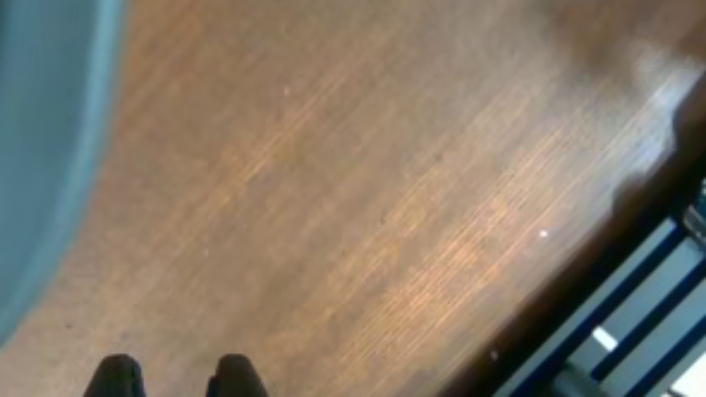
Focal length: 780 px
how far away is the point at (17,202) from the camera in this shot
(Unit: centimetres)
It's 9.5 centimetres away.
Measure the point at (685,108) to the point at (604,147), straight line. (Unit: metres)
About 0.042 metres, straight-line.
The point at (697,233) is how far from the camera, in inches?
Its depth is about 15.5 inches.
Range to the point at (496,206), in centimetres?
Roughly 39.9 centimetres from the viewpoint.
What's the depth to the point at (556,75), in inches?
That's 15.4 inches.
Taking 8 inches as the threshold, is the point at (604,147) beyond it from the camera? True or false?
true
